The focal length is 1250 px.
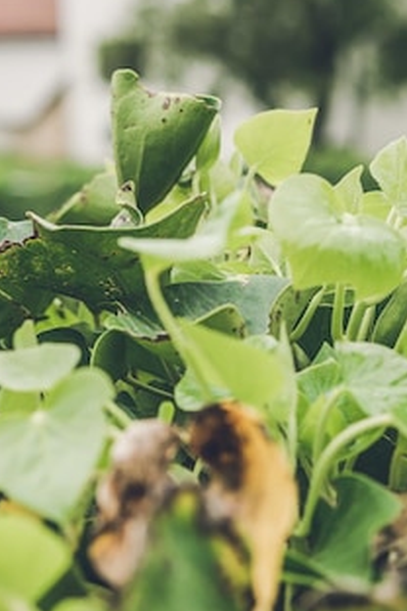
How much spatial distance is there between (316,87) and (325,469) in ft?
45.9

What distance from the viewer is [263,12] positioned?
1398cm

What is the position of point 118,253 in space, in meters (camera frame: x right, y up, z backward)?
(-0.04, 0.02, -0.52)

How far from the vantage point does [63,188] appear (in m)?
10.4

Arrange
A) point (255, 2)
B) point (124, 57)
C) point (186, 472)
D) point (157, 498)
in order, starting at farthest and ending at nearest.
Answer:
point (124, 57) > point (255, 2) > point (186, 472) > point (157, 498)

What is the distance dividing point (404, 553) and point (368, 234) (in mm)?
118

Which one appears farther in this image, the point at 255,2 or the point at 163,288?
the point at 255,2

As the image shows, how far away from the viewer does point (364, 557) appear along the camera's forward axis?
16.2 inches

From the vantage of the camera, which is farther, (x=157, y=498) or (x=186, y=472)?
(x=186, y=472)

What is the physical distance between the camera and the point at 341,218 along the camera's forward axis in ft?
1.58

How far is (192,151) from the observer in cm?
57

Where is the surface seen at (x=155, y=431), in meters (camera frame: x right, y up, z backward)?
(-0.02, -0.04, -0.39)

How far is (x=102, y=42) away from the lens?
682 inches

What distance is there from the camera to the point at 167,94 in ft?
1.86

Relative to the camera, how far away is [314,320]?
580 millimetres

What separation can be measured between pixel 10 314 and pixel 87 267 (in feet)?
0.16

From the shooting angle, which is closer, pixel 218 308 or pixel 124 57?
pixel 218 308

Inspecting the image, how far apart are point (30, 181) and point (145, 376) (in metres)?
11.0

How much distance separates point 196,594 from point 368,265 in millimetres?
167

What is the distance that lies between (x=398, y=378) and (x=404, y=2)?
1444 centimetres

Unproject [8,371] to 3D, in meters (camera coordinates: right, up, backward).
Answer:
(-0.07, -0.02, -0.43)

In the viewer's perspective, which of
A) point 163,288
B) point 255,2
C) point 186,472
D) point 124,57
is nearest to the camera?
point 186,472

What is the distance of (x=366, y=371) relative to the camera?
46 centimetres
